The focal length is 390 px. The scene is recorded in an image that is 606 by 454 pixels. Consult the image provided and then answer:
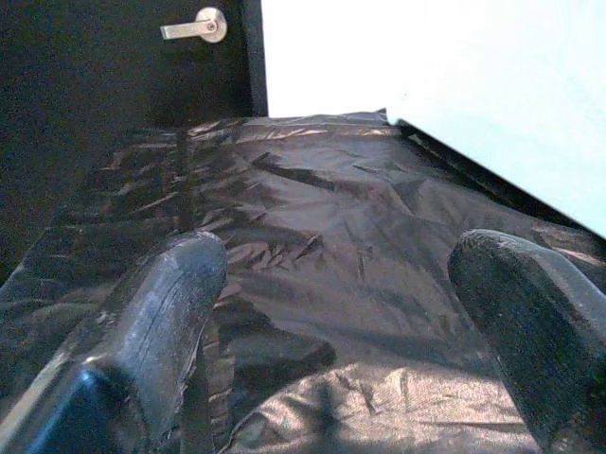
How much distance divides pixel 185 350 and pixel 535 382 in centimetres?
6.7

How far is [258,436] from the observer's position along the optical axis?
0.609 feet

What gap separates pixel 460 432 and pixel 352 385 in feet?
0.185

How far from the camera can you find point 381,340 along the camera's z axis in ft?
0.743

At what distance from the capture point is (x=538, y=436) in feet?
0.230

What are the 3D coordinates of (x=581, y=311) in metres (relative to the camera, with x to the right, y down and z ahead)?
(0.044, 0.014, 0.062)

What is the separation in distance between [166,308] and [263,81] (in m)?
0.659

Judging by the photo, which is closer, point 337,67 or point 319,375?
point 319,375

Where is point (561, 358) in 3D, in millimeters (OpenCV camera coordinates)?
(43, 22, 64)

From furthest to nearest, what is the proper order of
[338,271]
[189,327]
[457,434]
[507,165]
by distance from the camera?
1. [507,165]
2. [338,271]
3. [457,434]
4. [189,327]

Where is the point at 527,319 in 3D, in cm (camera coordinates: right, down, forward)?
(4.2, 1.8, 7.3)

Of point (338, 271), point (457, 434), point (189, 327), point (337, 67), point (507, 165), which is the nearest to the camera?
point (189, 327)

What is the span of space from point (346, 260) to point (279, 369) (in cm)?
9.9

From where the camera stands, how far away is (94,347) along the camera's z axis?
0.058 metres

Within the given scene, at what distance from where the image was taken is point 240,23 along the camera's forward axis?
2.228 feet

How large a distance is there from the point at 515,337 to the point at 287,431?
0.479 ft

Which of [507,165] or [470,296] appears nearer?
[470,296]

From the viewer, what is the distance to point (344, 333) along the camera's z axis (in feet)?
0.755

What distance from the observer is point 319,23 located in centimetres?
70.5

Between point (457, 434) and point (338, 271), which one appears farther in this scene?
point (338, 271)

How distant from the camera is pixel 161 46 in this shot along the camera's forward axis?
674mm

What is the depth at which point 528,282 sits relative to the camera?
0.072m

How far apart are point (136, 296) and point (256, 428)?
151mm
